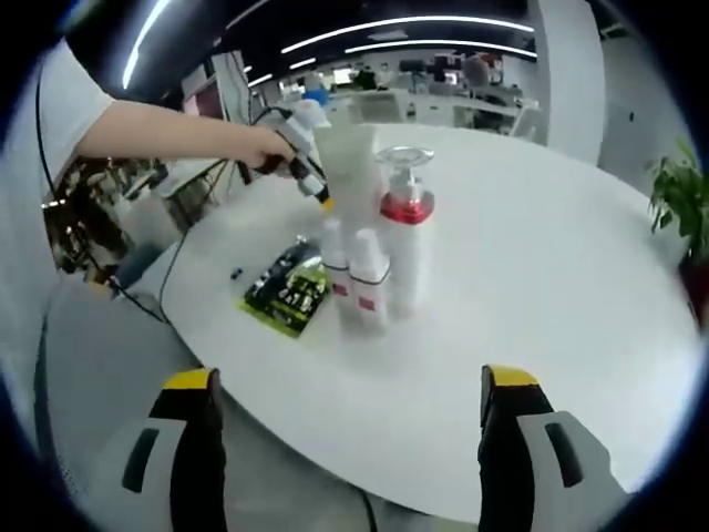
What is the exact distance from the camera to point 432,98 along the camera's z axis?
2.11 metres

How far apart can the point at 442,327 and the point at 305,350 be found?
148mm

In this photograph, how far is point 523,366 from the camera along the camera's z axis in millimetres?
174

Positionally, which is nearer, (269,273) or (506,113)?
(269,273)

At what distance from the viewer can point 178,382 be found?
77mm

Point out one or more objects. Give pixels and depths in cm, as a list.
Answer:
- tall white tube [349, 166]: 17.7 cm

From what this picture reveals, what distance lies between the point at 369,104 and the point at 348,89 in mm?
2747

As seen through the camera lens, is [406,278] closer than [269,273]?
Yes

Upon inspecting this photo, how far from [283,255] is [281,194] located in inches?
9.96

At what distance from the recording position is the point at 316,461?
0.15 meters

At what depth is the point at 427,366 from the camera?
0.20m

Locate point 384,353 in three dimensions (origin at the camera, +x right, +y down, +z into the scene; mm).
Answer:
(34, 85, 222)

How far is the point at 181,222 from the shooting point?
1534mm

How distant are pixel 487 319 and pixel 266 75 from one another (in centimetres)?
540.4

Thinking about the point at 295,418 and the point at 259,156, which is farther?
the point at 259,156

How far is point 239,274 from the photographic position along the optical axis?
0.35 m

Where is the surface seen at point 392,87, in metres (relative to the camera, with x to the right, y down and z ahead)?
(0.759, -3.278, 3.290)

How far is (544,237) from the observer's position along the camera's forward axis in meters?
0.29
